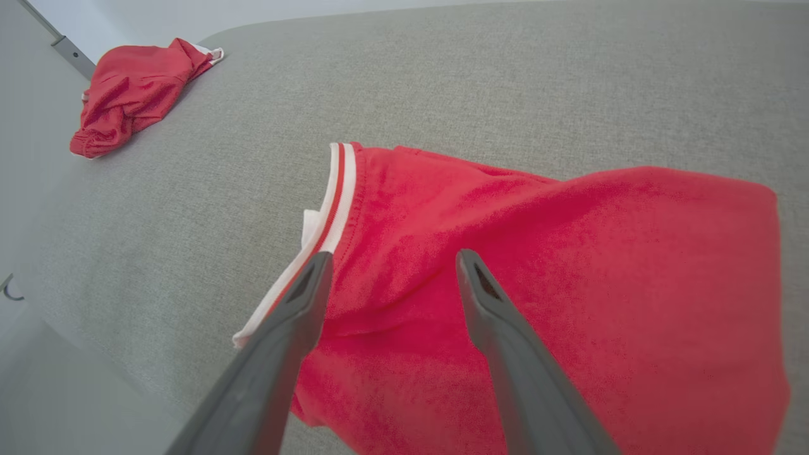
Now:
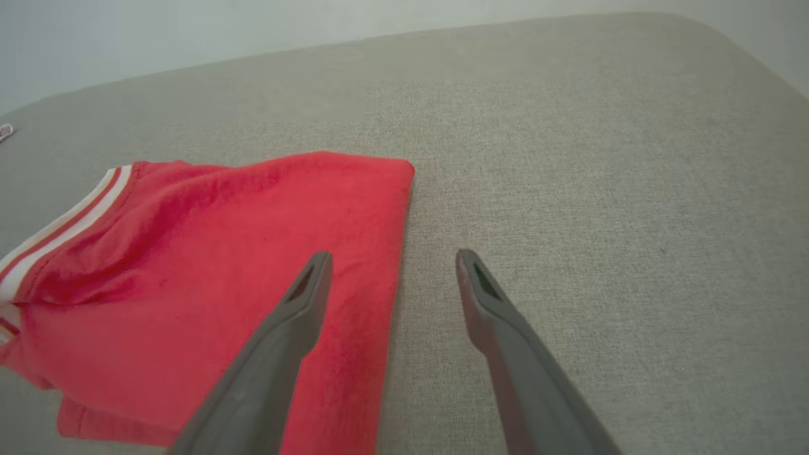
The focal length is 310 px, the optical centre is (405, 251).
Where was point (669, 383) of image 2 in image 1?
out of view
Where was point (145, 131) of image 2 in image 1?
[373, 81]
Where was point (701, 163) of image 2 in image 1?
out of view
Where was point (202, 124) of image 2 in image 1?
[440, 84]
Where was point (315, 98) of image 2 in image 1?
[583, 72]
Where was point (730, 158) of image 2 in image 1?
out of view
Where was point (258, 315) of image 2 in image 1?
[563, 358]
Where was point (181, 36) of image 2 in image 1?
out of view
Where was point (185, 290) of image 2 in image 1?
[463, 296]
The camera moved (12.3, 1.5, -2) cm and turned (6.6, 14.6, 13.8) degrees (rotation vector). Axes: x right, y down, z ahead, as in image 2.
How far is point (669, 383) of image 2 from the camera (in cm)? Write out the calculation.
Match in image 1: out of view, so can't triangulate
Estimated depth ~ 14.3 cm
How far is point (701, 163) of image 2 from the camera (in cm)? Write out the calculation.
Match in image 1: out of view, so can't triangulate
Estimated depth ~ 20.0 cm
